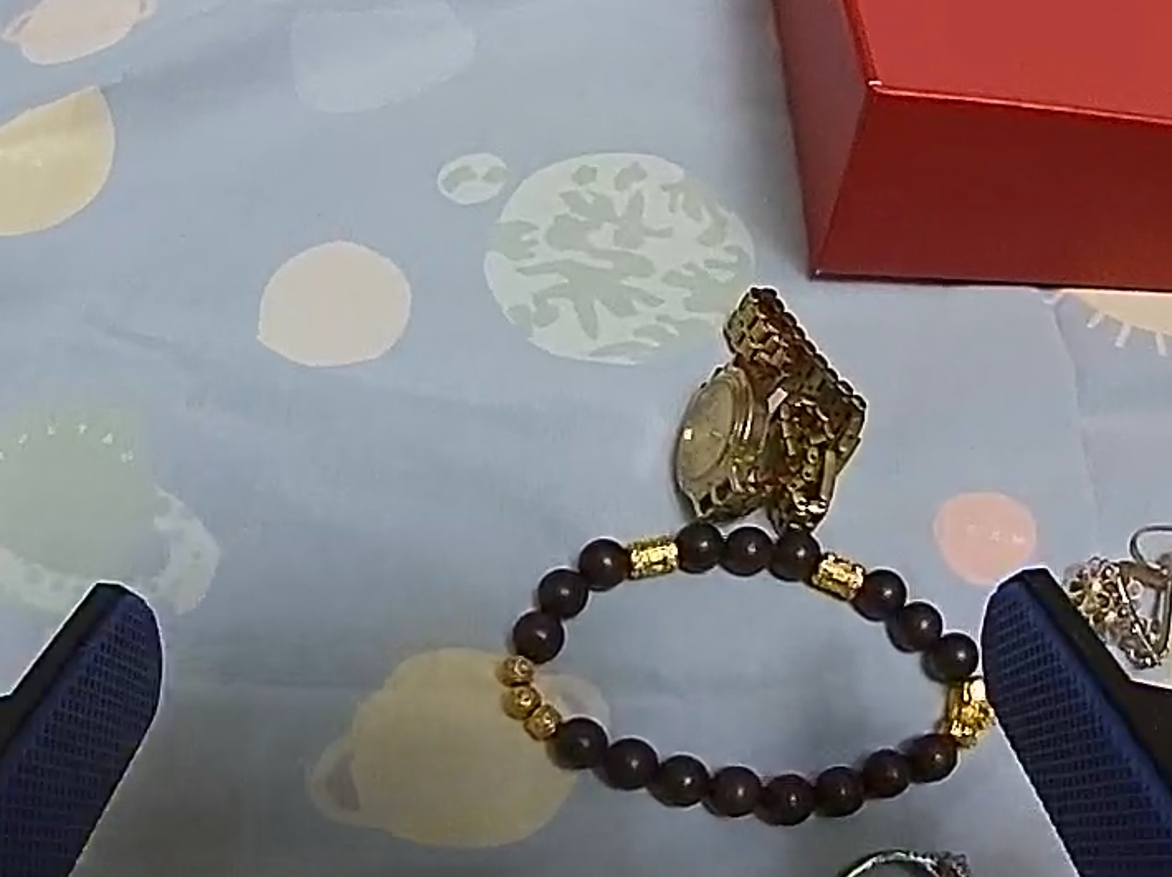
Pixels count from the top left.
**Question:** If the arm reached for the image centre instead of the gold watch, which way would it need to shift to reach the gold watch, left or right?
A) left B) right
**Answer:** B) right

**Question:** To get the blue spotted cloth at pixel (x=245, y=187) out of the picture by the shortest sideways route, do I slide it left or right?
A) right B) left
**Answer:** B) left

